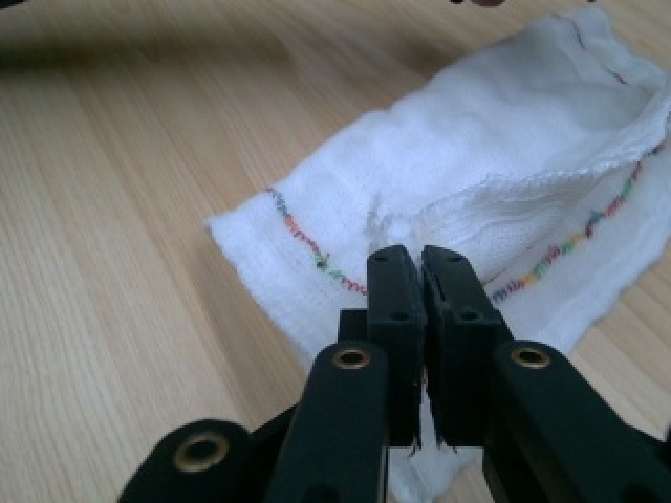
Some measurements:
Check if the surface at <137, 449> is closer to camera than the cloth near <521, 158>. Reply YES or NO.
YES
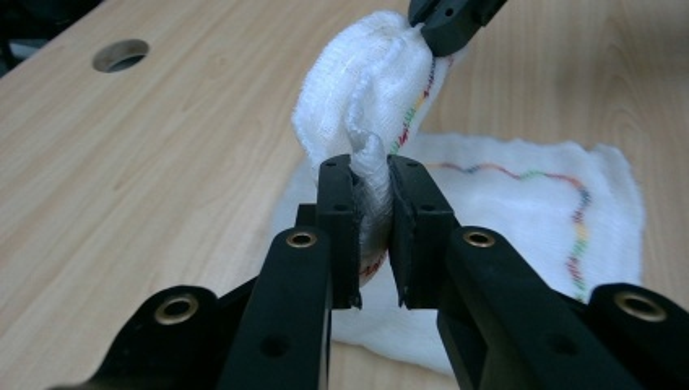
Check if the surface at <415, 64> is closer to camera than the cloth near <520, 202>. Reply YES or NO.
YES
